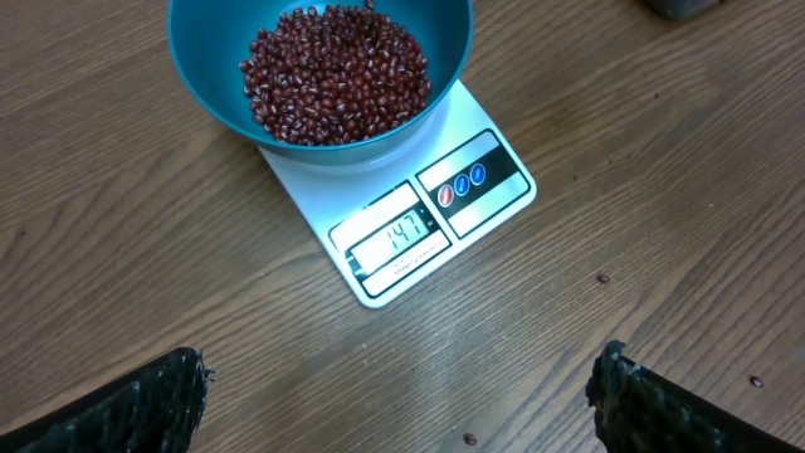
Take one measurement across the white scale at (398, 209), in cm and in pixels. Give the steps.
True size ≈ 15.0 cm
Opposite edges: (316, 233), (488, 118)
Apparent size = √((488 − 316)² + (233 − 118)²) = 207 px
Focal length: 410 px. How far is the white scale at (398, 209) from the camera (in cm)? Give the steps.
Distance = focal length × true size ÷ apparent size = 410 × 15.0 ÷ 207 = 29.7 cm
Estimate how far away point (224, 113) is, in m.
0.226
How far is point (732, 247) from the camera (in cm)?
30.8
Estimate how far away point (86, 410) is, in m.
0.064
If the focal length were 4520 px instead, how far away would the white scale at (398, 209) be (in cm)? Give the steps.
Distance = focal length × true size ÷ apparent size = 4520 × 15.0 ÷ 207 = 327.5 cm
